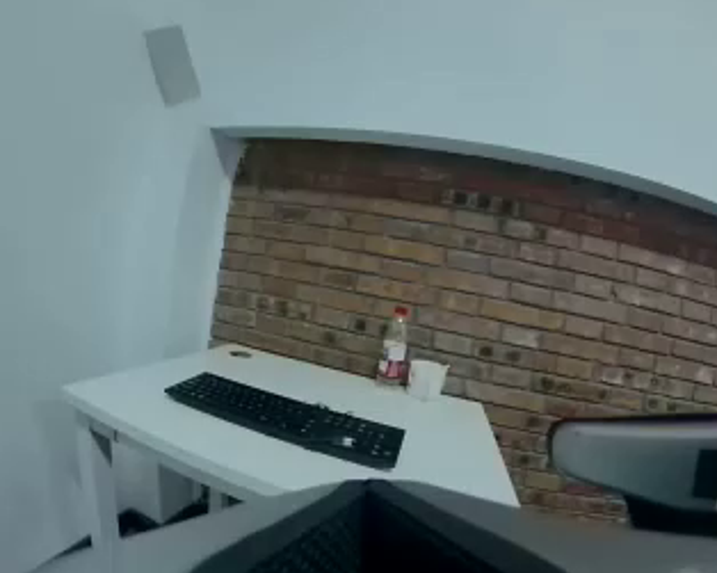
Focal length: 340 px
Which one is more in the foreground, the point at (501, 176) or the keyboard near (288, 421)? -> The keyboard near (288, 421).
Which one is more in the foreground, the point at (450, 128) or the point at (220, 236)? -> The point at (450, 128).
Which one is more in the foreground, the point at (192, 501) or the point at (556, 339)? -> The point at (556, 339).
